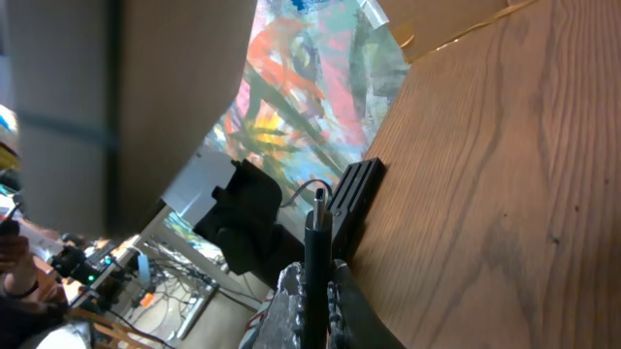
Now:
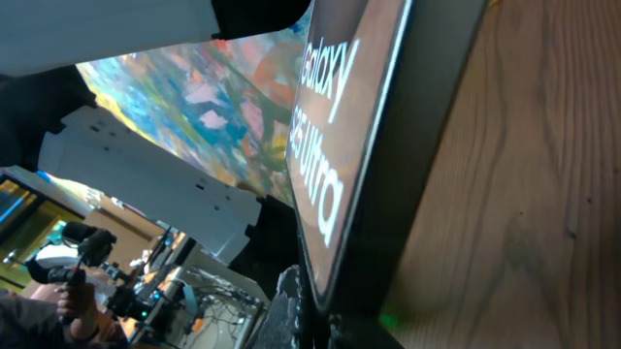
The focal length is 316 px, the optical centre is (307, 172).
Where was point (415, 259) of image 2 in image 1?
[389, 249]
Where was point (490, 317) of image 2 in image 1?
[461, 313]
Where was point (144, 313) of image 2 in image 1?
[91, 277]
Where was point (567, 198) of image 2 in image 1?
[554, 204]
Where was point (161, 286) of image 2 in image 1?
[114, 252]
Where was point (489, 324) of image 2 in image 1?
[459, 320]
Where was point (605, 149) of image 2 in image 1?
[599, 162]
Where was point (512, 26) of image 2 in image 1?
[517, 38]
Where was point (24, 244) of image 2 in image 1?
out of view
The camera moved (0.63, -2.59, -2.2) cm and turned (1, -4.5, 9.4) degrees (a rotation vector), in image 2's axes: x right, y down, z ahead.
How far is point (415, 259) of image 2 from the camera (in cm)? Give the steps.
Same point in image 1: (389, 249)
Lens distortion: small
Without the rotation = (389, 249) rotated by (-1, 4.5, -9.4) degrees = (429, 240)
Shift in y = 240 − 259 = -19 px
Pixels from centre = 240 − 172 = 68 px
Depth = (focal length × move down − pixels from centre × move ahead) ÷ shift = (316 × (-2.59) − 68 × (-2.2)) ÷ (-19) = (-818.44 − (-149.6)) ÷ (-19) = -668.84 ÷ (-19) = 35.2 cm
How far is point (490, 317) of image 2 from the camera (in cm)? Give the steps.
Same point in image 1: (461, 313)
Lens distortion: small
Without the rotation = (461, 313) rotated by (-1, 4.5, -9.4) degrees = (517, 296)
Shift in x = 517 − 490 = 27 px
Pixels from centre = 517 − 307 = 210 px
Depth = (focal length × move right − pixels from centre × move ahead) ÷ shift = (316 × 0.63 − 210 × (-2.2)) ÷ 27 = (199.08 − (-462)) ÷ 27 = 661.08 ÷ 27 = 24.5 cm
